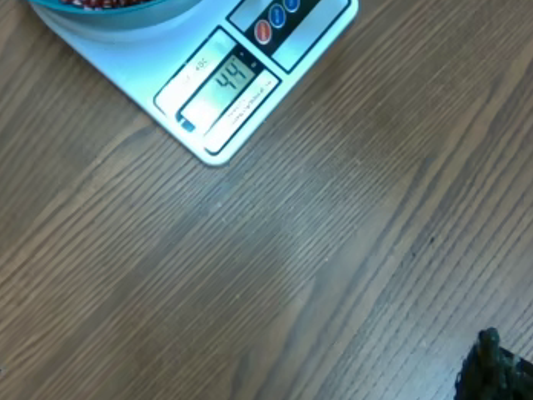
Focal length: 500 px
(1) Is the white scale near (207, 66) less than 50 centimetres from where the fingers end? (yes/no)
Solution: Yes
